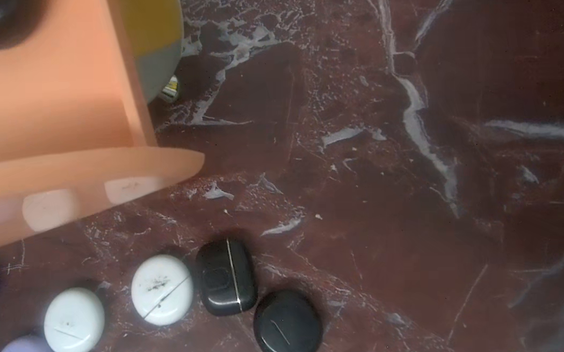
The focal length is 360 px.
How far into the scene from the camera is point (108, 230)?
297mm

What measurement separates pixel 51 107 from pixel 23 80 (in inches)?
0.73

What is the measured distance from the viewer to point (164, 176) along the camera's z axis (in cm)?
12.1

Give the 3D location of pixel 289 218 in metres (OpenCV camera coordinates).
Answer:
(0.002, 0.032, 0.303)

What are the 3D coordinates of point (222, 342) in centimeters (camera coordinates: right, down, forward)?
(-4.9, 12.1, 28.0)

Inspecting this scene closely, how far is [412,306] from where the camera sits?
290 mm

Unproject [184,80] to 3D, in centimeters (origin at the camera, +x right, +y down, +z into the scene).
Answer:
(-9.4, -8.5, 33.2)

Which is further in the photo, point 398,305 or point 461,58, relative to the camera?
point 461,58

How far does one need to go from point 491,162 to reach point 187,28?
28.0 cm

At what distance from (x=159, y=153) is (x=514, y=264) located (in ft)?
0.916

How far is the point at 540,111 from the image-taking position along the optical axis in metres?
0.327

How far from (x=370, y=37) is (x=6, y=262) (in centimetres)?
38.0

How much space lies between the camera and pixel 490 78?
333 millimetres

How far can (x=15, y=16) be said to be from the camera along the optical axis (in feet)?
0.432

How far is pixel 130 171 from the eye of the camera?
0.105 meters

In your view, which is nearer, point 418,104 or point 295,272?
point 295,272

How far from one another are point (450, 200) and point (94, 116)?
266 mm

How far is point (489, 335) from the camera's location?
28.7cm

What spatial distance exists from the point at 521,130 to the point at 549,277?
0.101 metres

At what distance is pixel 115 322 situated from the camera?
280mm

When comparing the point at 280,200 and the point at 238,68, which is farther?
the point at 238,68
